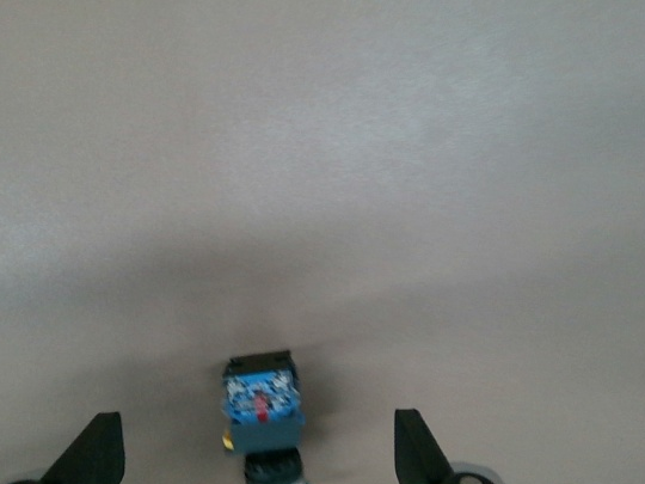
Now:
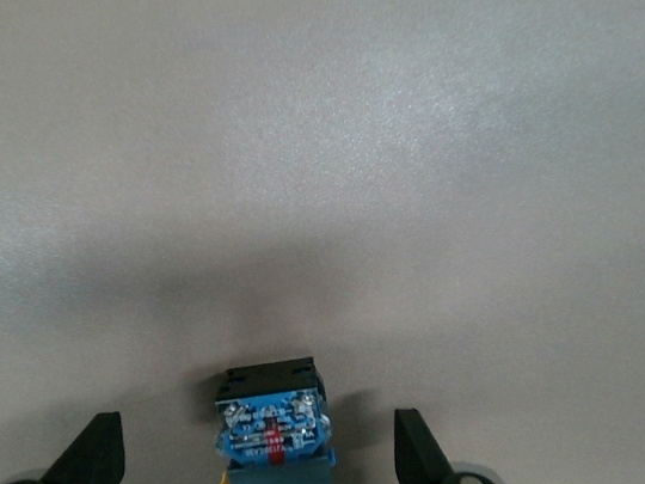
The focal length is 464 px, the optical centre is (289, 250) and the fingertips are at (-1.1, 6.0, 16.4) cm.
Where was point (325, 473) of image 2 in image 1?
[296, 428]
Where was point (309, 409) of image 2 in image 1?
[285, 385]
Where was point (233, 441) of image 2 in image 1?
[233, 405]
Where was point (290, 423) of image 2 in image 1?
[272, 394]
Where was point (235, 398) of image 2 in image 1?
[235, 376]
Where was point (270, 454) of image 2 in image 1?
[258, 415]
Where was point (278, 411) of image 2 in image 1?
[264, 386]
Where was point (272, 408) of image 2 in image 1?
[260, 384]
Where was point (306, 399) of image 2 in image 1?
[283, 378]
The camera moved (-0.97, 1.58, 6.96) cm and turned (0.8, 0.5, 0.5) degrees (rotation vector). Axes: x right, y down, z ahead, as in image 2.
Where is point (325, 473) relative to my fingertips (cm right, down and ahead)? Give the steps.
In image 1: (296, 428)
Lens distortion: small
Without the rotation = (296, 428) rotated by (-0.8, -0.5, -0.5) degrees = (294, 435)
Shift in y = 435 - 473 = -38 px
Pixels from centre = 435 - 250 = 185 px
Depth = (focal length * move down - pixels from centre * move ahead) / shift = (464 * 1.58 - 185 * 6.96) / (-38) = (733.12 - 1287.6) / (-38) = -554.48 / (-38) = 14.6 cm
Right of the camera = (x - centre x) * depth / focal length = (325 - 289) * 14.6 / 464 = 1.1 cm
Down from the camera = (y - centre y) * depth / focal length = (473 - 250) * 14.6 / 464 = 7.0 cm
Offset = (right, down, depth) - fingertips = (1.1, 7.0, 14.6) - (-1.1, 6.0, 16.4) = (2.2, 1.0, -1.8) cm
Would the fingertips close on that exact spot? maybe
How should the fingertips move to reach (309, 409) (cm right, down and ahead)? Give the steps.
In image 1: (285, 385)
Lens distortion: small
Without the rotation = (285, 385) rotated by (-0.8, -0.5, -0.5) degrees = (282, 392)
Shift in x = 282 - 309 = -27 px
Pixels from centre = 282 - 289 = -7 px
Depth = (focal length * move right - pixels from centre * move ahead) / shift = (464 * (-0.97) - (-7) * 6.96) / (-27) = (-450.08 - (-48.72)) / (-27) = -401.36 / (-27) = 14.9 cm
Right of the camera = (x - centre x) * depth / focal length = (309 - 289) * 14.9 / 464 = 0.6 cm
Down from the camera = (y - centre y) * depth / focal length = (409 - 250) * 14.9 / 464 = 5.1 cm
Offset = (right, down, depth) - fingertips = (0.6, 5.1, 14.9) - (-1.1, 6.0, 16.4) = (1.7, -0.9, -1.5) cm
Would the fingertips close on that exact spot? yes
